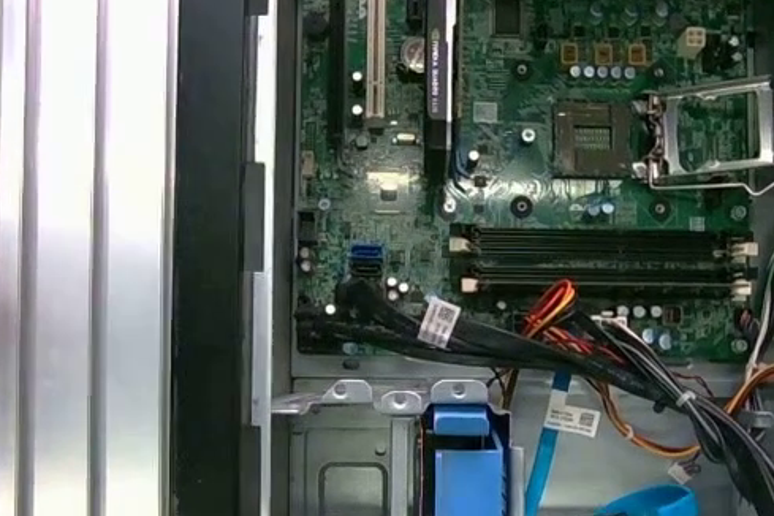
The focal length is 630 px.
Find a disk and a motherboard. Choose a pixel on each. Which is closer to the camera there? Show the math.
Disk: at (467, 480), depth ≈ 19.3 cm
Motherboard: at (557, 170), depth ≈ 33.6 cm
Depths: 19.3 < 33.6
Answer: disk
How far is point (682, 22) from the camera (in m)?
0.339
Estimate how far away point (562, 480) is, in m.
0.351
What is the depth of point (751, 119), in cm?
33.4
